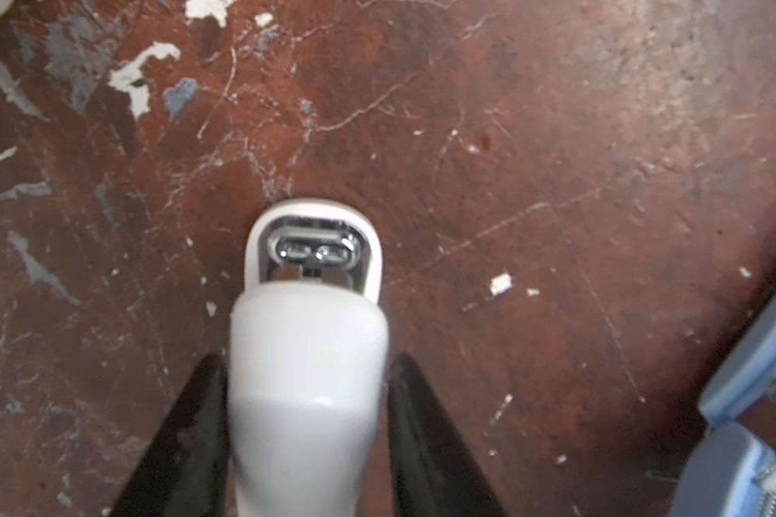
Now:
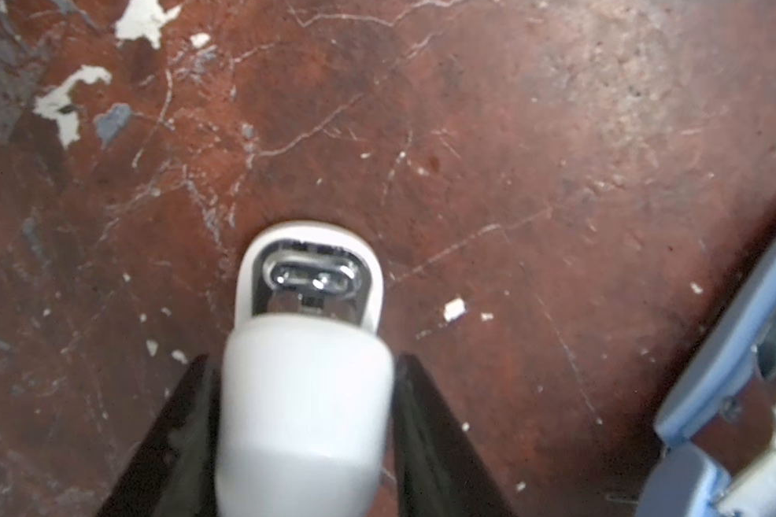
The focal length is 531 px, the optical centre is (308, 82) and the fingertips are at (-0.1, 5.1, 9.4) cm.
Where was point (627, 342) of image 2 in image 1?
[673, 323]
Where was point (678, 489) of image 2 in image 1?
[720, 468]
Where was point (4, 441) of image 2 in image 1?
[73, 390]
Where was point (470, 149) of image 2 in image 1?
[520, 128]
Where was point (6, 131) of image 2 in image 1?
[83, 102]
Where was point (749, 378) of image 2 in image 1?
out of view
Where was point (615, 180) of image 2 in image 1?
[665, 163]
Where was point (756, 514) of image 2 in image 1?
out of view
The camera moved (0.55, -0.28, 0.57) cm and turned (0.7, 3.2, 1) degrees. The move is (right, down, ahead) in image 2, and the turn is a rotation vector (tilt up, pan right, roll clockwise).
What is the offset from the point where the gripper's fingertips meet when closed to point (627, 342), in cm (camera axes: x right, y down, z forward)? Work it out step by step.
Same point in image 1: (673, 323)
Lens distortion: small
With the camera's turn undone = (673, 323) rotated by (-0.7, -3.2, -1) degrees = (637, 316)
Parallax in y = 316 - 342 = -26 px
Pixels from centre = 316 - 82 = 234 px
Depth = (focal length * move down - pixels from centre * move ahead) / parallax = (531 * (-0.28) - 234 * 0.57) / (-26) = (-148.68 - 133.38) / (-26) = -282.06 / (-26) = 10.8 cm
Right of the camera: about 6.5 cm
Down from the camera: about 5.0 cm
From the fingertips = (right, down, depth) - fingertips = (6.5, 5.0, 10.8) - (-0.1, 5.1, 9.4) = (6.6, -0.1, 1.4) cm
Would the fingertips close on that exact spot? no
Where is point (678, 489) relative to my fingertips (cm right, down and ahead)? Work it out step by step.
Same point in image 1: (720, 468)
Lens distortion: small
With the camera's turn undone = (720, 468) rotated by (-0.7, -3.2, -1) degrees = (684, 455)
Parallax in y = 455 - 489 = -34 px
Pixels from centre = 455 - 82 = 373 px
Depth = (focal length * move down - pixels from centre * move ahead) / parallax = (531 * (-0.28) - 373 * 0.57) / (-34) = (-148.68 - 212.61) / (-34) = -361.29 / (-34) = 10.6 cm
Right of the camera: about 7.4 cm
Down from the camera: about 7.6 cm
From the fingertips = (right, down, depth) - fingertips = (7.4, 7.6, 10.6) - (-0.1, 5.1, 9.4) = (7.5, 2.5, 1.2) cm
Would the fingertips close on that exact spot? no
